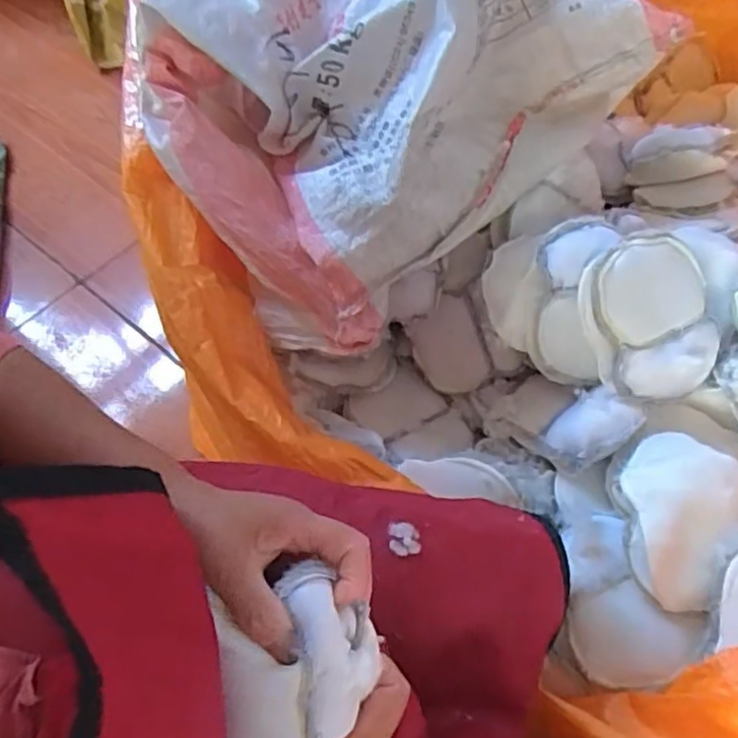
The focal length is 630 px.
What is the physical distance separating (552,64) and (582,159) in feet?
0.39

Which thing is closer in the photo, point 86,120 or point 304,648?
point 304,648

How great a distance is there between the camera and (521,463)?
2.388 ft

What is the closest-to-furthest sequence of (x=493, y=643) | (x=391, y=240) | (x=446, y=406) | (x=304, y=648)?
(x=304, y=648), (x=493, y=643), (x=391, y=240), (x=446, y=406)

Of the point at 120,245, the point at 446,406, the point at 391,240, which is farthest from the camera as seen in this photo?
the point at 120,245

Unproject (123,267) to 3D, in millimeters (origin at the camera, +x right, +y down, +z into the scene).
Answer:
(-408, -171, 1149)

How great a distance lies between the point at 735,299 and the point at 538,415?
0.820 ft

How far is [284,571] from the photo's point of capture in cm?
36.1

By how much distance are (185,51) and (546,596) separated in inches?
24.87

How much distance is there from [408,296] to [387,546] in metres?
0.33

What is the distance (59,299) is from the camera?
1.17 meters

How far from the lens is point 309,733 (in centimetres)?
33.4

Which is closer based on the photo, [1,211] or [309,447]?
[309,447]

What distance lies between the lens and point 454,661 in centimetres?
46.5

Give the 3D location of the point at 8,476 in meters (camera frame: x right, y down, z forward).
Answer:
(-0.135, 0.042, 0.260)

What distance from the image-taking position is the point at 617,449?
652 mm

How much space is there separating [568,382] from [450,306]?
7.47 inches

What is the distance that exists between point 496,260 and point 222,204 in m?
0.30

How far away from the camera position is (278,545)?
367 mm

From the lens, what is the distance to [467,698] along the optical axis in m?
0.51

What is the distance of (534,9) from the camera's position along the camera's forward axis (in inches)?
29.16

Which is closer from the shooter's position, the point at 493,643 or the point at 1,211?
the point at 493,643

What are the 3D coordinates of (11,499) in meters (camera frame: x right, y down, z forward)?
(-0.131, 0.050, 0.255)
